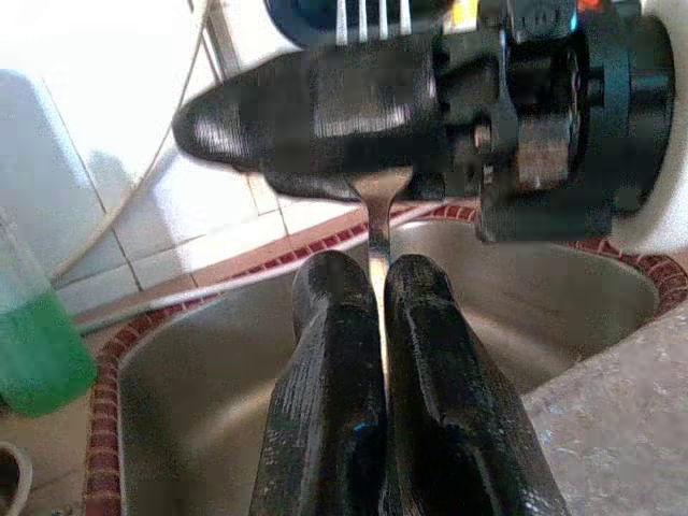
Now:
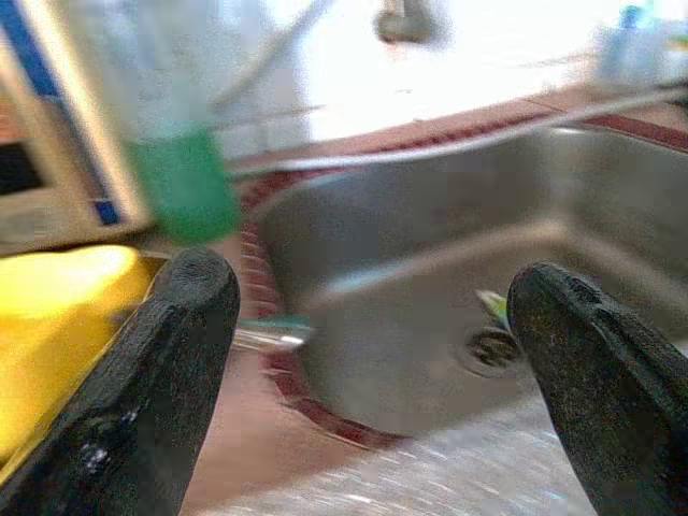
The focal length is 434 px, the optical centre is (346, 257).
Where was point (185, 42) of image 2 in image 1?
[8, 222]
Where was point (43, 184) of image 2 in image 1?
out of view
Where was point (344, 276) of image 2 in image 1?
[235, 400]
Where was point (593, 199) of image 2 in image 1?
[455, 278]
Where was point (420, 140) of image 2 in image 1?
[287, 255]
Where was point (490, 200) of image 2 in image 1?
hidden
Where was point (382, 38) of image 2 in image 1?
[235, 170]
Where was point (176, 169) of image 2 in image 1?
[10, 343]
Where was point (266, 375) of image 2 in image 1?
out of view
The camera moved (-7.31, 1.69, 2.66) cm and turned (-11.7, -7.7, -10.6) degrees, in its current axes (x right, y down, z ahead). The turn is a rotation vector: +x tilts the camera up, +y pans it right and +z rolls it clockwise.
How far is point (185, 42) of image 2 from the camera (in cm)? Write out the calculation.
In image 1: (8, 222)
Lens distortion: small
With the camera's turn undone = (8, 222) rotated by (11.7, 7.7, 10.6) degrees = (99, 83)
Parallax in x = 99 - 185 = -86 px
Pixels from centre = 99 - 346 = -247 px
Depth = (focal length · move right - pixels from centre · move ahead) / parallax = (434 · (-7.31) - (-247) · 2.66) / (-86) = (-3172.54 - (-657.02)) / (-86) = -2515.52 / (-86) = 29.3 cm
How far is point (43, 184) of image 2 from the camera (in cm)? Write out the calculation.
In image 1: out of view, so can't triangulate
Depth by eye ≈ 28.4 cm
